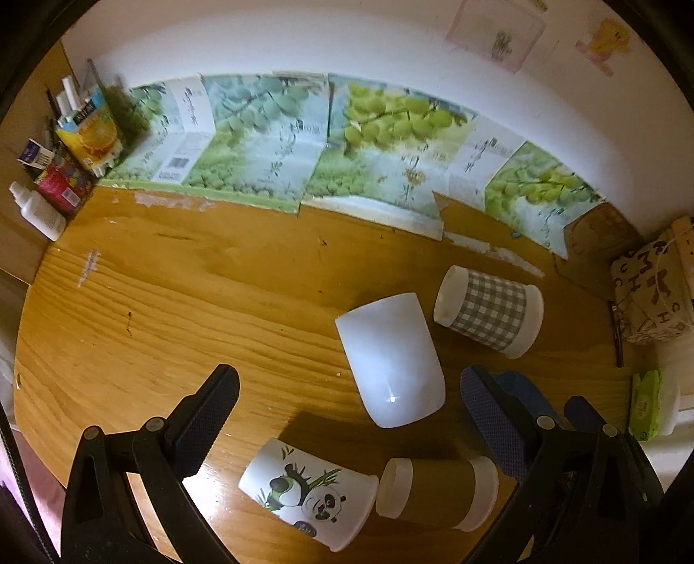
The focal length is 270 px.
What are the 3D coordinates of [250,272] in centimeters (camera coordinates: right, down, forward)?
(-8.9, -1.6, 23.2)

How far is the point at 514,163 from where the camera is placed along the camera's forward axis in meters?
0.238

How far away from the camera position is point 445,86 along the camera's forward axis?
0.600ft

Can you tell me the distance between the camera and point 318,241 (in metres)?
0.249

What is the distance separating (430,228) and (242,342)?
0.214m

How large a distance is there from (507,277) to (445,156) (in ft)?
0.512

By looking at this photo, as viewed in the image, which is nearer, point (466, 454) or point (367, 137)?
point (466, 454)

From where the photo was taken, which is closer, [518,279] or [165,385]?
[165,385]

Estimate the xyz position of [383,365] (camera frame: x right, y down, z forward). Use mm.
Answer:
(24, 51, 174)

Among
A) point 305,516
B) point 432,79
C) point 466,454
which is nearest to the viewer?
point 305,516

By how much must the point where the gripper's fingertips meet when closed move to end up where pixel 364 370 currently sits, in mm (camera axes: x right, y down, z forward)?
(12, 21, 49)

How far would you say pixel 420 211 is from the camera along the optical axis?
0.271 m

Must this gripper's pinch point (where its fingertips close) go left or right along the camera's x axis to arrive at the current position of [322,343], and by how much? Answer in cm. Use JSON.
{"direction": "left", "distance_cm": 2.1}

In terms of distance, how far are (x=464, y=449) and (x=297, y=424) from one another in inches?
6.18

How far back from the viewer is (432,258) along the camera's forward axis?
0.258 meters

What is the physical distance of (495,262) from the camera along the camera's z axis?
268mm

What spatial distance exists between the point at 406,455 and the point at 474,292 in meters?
0.150

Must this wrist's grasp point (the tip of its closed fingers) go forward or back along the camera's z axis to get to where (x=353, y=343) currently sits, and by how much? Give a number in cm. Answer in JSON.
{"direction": "forward", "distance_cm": 5.3}

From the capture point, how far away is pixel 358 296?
0.778 ft

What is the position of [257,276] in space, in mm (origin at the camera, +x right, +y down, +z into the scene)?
(-81, -12, 232)

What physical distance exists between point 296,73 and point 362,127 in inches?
3.82

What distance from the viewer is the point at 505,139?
0.214m

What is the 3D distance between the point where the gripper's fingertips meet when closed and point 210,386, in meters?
0.067

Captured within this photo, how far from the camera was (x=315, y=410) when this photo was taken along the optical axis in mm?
203

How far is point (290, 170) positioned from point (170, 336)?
8.38 inches

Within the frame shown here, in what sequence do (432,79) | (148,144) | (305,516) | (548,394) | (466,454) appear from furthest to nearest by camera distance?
1. (148,144)
2. (548,394)
3. (466,454)
4. (432,79)
5. (305,516)

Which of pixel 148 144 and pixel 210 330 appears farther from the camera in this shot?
pixel 148 144
